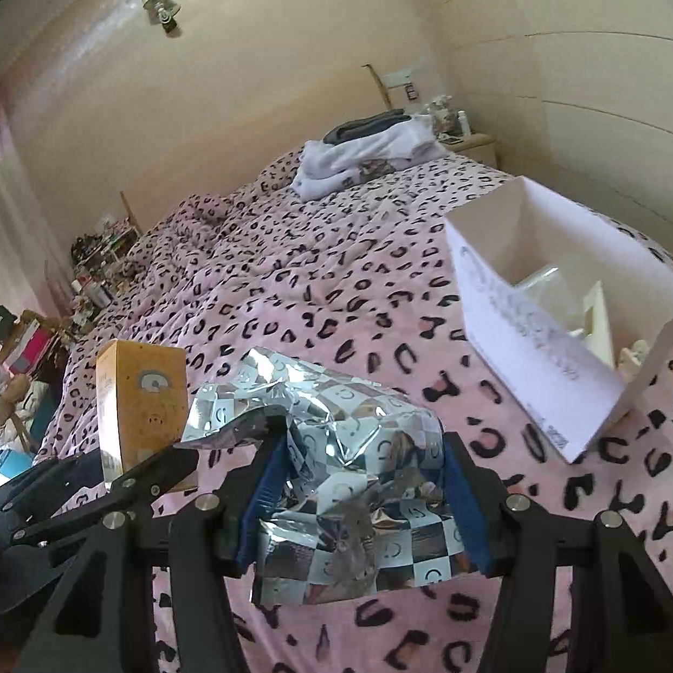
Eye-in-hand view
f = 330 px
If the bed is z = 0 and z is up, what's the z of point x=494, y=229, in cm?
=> 14.7 centimetres.
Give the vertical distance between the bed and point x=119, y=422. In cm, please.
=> 23.2 centimetres.
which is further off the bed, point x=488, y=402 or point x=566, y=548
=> Point x=566, y=548.
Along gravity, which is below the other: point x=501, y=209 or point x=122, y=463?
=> Point x=501, y=209.
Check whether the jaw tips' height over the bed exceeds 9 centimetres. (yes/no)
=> Yes.
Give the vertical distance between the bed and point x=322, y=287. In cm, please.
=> 0.0 centimetres.
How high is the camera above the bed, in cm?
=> 30.8 centimetres.
